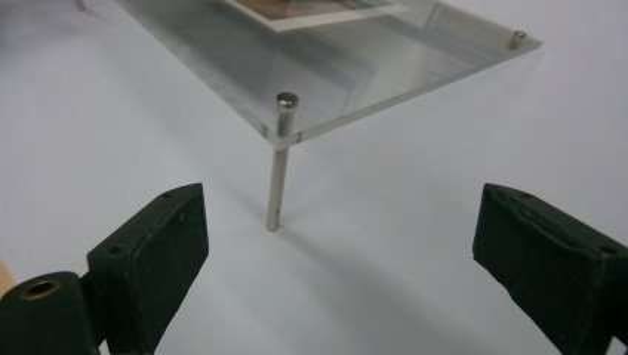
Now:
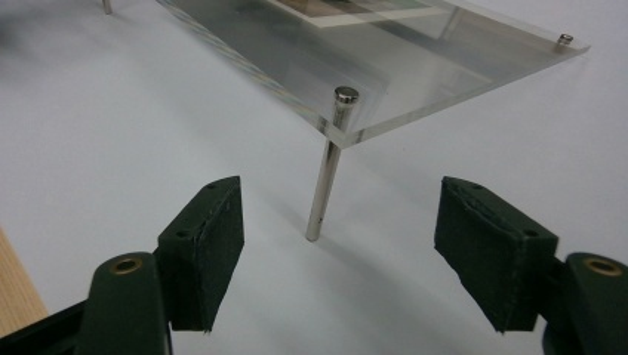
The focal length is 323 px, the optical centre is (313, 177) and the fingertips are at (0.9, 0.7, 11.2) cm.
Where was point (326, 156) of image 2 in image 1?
[275, 156]
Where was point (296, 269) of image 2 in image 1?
[258, 257]
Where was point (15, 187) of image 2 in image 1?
out of view
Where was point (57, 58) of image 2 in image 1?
[31, 55]
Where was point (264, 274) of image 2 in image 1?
[227, 262]
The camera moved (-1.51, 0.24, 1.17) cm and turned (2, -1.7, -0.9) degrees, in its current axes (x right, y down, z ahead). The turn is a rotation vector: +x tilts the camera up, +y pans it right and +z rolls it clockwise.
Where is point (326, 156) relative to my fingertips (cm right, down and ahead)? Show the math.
In image 1: (275, 156)
Lens distortion: small
Without the rotation = (275, 156) rotated by (-2, 1.7, 0.9) degrees = (285, 167)
Disparity in x = 285 - 326 = -41 px
Pixels from centre = 285 - 313 = -28 px
Depth = (focal length · move right - pixels from centre · move ahead) / disparity = (323 · (-1.51) - (-28) · 1.17) / (-41) = (-487.73 - (-32.76)) / (-41) = -454.97 / (-41) = 11.1 cm
Right of the camera = (x - centre x) · depth / focal length = (326 - 313) · 11.1 / 323 = 0.4 cm
Down from the camera = (y - centre y) · depth / focal length = (156 - 177) · 11.1 / 323 = -0.7 cm
Offset = (right, down, depth) - fingertips = (0.4, -0.7, 11.1) - (0.9, 0.7, 11.2) = (-0.5, -1.4, -0.1) cm
Is that point where the fingertips would close? maybe
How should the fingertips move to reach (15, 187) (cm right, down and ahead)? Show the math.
In image 1: out of view, so can't triangulate
Depth by eye ≈ 16.5 cm
Right of the camera ≈ -15.4 cm
Down from the camera ≈ 0.5 cm
Offset = (right, down, depth) - fingertips = (-15.4, 0.5, 16.5) - (0.9, 0.7, 11.2) = (-16.3, -0.2, 5.3) cm
Is that point where the fingertips would close? no
